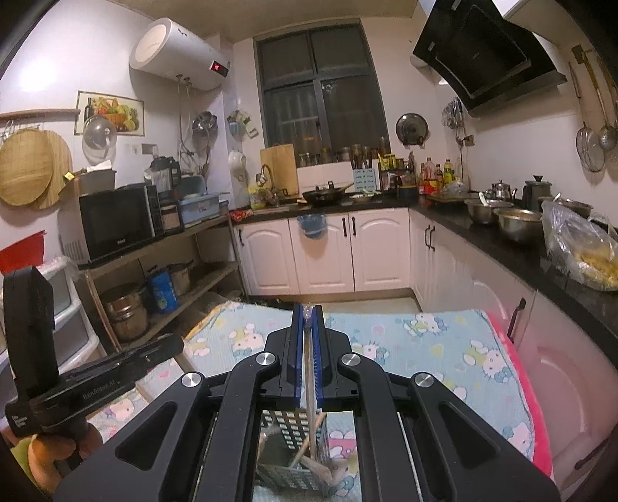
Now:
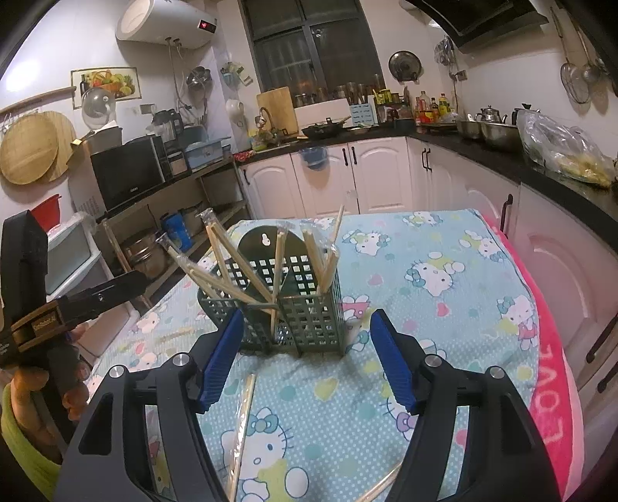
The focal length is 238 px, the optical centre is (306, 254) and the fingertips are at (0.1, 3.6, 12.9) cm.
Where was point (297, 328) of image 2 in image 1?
[277, 466]
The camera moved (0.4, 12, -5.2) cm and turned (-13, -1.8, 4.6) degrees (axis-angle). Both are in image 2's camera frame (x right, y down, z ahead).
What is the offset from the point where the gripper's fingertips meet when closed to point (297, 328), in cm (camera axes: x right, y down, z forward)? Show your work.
Same point in image 1: (277, 466)
Lens distortion: too large to triangulate
Depth by eye ≈ 28.5 cm
Right of the camera ≈ -1.1 cm
Down from the camera ≈ 9.2 cm
From the fingertips = (right, down, depth) − fingertips = (-1.1, 9.2, 28.5) − (0.1, 3.6, 12.9) = (-1.2, 5.6, 15.6) cm
Between the fingers? no
